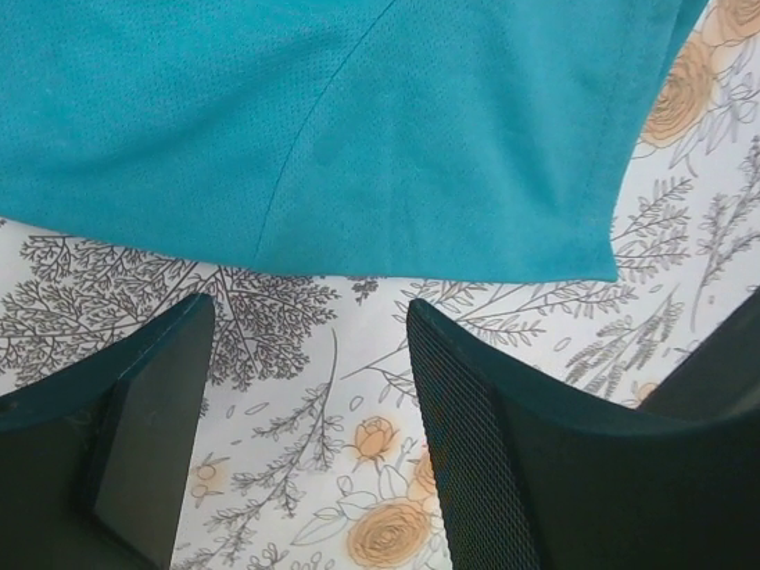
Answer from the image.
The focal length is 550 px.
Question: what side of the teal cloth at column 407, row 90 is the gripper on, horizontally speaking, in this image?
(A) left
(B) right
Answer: (A)

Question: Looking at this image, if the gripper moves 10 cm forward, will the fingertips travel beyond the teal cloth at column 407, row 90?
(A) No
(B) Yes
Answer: (B)

